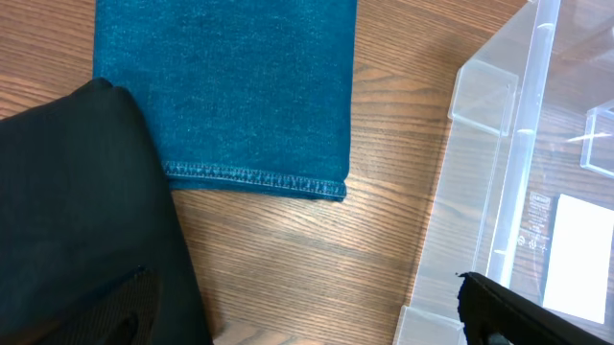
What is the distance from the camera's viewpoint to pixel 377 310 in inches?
11.83

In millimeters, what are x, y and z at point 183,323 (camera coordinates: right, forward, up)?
(-96, 239, -116)

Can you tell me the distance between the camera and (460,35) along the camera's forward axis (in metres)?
0.361

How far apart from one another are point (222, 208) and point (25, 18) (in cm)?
25.8

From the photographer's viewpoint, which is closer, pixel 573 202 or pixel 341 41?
pixel 341 41

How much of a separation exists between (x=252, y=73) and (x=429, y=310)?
268 mm

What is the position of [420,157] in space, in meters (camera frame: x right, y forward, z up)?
(0.119, 0.331, 0.017)

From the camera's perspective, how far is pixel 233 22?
0.865 ft

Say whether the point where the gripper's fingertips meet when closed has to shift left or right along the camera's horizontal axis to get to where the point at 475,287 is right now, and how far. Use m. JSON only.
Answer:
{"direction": "right", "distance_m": 0.047}

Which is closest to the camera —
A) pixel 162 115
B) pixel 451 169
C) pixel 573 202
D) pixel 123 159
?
pixel 123 159

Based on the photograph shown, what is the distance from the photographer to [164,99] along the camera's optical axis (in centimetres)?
25.3

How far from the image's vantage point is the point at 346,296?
298 millimetres

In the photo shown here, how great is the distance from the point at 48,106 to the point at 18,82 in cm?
11.6

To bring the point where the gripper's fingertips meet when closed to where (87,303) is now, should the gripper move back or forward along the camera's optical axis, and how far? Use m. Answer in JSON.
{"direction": "back", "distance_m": 0.027}

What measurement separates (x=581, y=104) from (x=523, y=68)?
201 millimetres

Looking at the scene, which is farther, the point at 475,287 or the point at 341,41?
the point at 341,41

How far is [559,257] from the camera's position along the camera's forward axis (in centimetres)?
33.5

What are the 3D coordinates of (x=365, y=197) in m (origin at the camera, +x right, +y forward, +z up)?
(0.057, 0.315, -0.025)

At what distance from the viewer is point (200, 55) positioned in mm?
259

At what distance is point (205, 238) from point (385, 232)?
17.4cm

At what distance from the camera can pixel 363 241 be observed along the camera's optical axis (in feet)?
1.012

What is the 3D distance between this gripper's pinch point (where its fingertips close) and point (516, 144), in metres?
0.182

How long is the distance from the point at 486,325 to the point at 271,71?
232 millimetres

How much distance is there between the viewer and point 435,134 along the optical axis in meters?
0.337

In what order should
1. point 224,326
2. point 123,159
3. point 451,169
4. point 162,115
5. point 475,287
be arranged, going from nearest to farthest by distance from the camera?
1. point 475,287
2. point 123,159
3. point 162,115
4. point 224,326
5. point 451,169

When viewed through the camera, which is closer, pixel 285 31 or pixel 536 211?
pixel 285 31

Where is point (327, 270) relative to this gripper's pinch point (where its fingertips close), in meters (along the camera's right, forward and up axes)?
(0.019, 0.204, -0.060)
